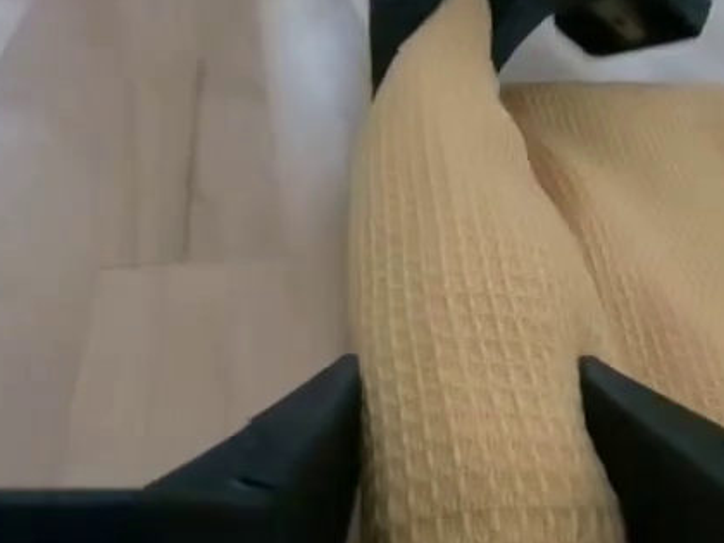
**What's the depth to point x=464, y=535?
(A) 2.8in
(B) 4.9in**
(A)

**Report the depth value at point x=237, y=395.
(A) 4.9in
(B) 10.2in**
(A)

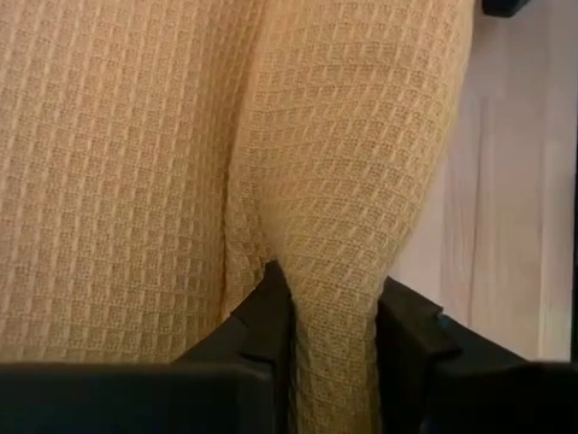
**What's the depth to point x=213, y=334?
(A) 2.6in
(B) 1.4in**
(A)

**Report the depth value at point x=22, y=94.
(A) 4.9in
(B) 2.4in
(C) 3.5in**
(C)

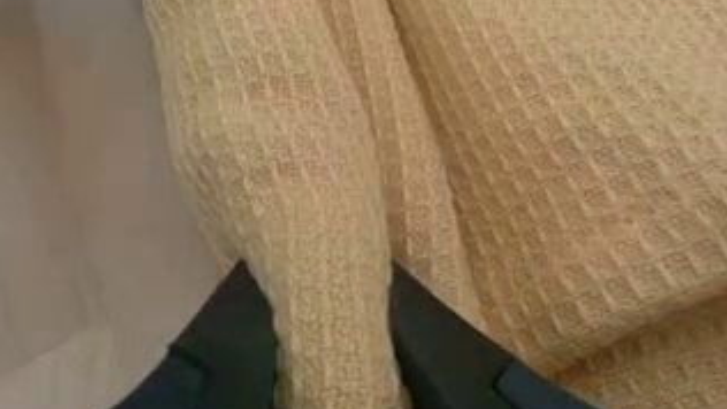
**What's the depth to point x=249, y=237?
(A) 3.6in
(B) 5.3in**
(A)

**Report the depth value at point x=408, y=145.
(A) 4.6in
(B) 7.5in**
(A)

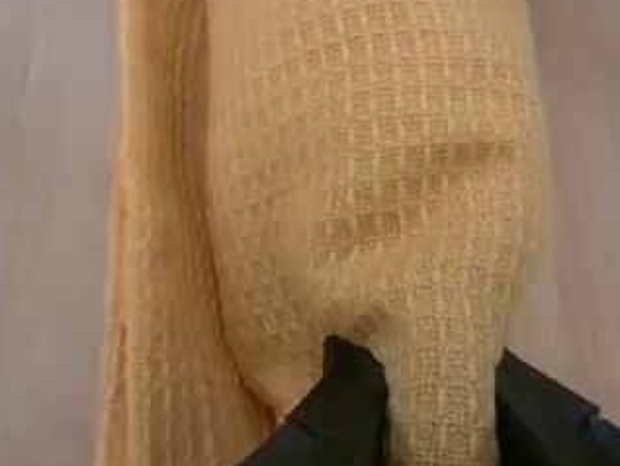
**What's the depth to point x=165, y=32?
(A) 14.1in
(B) 3.1in
(C) 5.1in
(D) 8.5in**
(C)

**Report the depth value at point x=204, y=376.
(A) 1.8in
(B) 4.5in
(C) 2.8in
(D) 1.1in**
(B)

